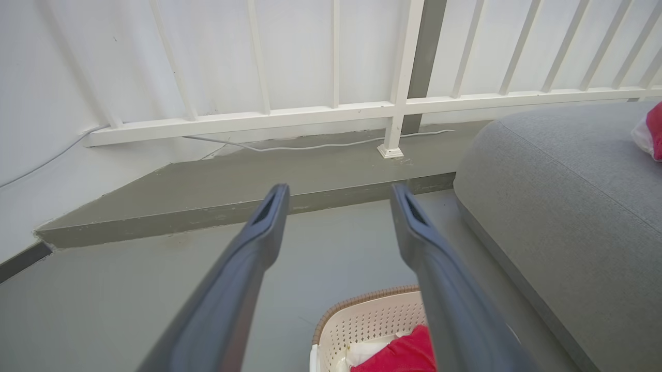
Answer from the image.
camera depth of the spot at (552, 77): 0.84 meters.
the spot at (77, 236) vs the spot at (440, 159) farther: The spot at (440, 159).
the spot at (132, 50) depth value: 0.63 meters.
